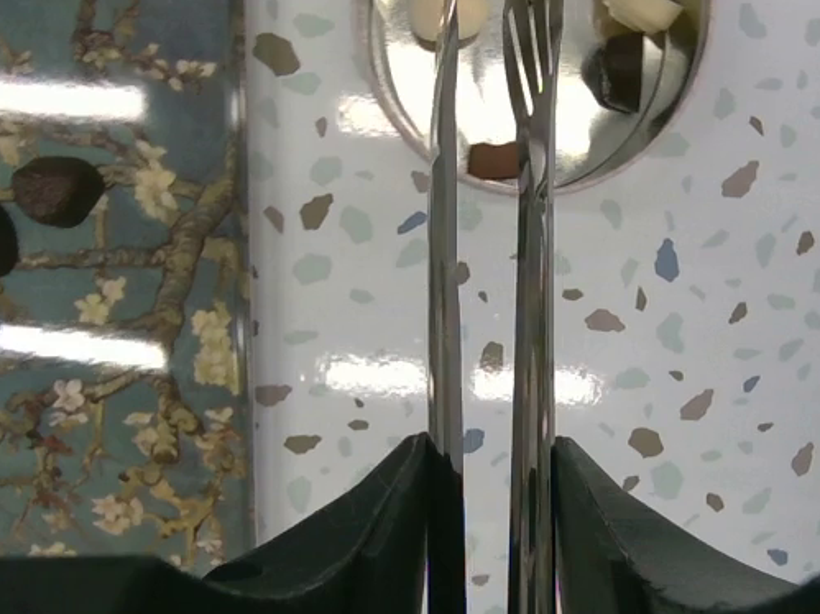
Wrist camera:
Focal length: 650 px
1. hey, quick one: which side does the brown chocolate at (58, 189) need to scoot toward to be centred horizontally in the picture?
right
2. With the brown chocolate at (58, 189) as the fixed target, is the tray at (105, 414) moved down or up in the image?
up
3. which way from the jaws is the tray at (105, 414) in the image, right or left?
left
